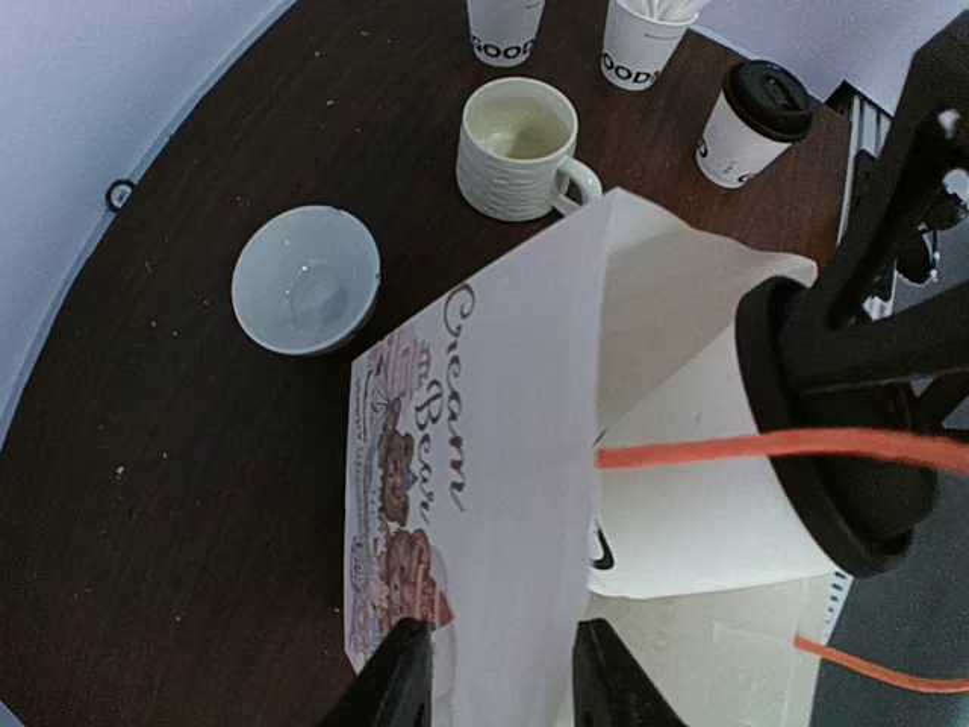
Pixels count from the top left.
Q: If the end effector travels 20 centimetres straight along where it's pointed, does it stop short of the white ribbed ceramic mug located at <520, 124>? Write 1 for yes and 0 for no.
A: 1
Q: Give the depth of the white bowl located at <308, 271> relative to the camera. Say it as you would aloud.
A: Thirty-nine centimetres
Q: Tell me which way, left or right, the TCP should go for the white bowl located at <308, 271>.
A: Left
